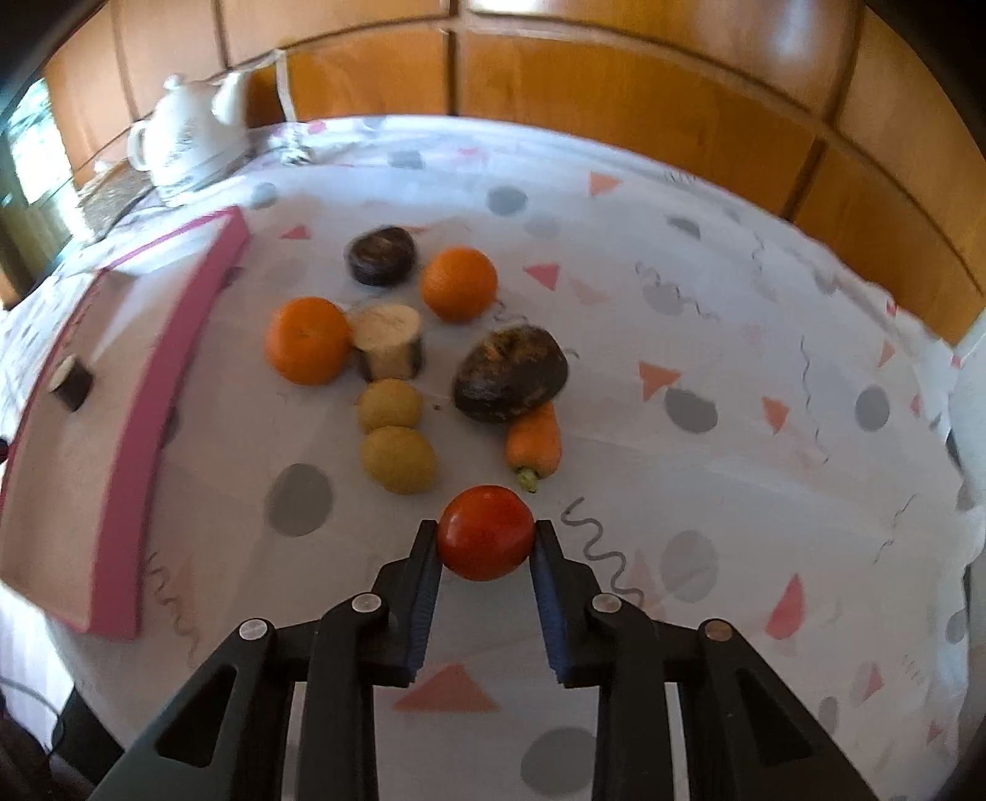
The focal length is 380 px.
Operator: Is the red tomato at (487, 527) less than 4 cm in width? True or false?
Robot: true
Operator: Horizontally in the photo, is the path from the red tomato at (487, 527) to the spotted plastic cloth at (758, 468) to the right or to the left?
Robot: right
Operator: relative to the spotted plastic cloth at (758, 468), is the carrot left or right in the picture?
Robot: left
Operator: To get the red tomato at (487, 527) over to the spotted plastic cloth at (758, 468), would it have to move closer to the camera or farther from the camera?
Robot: farther
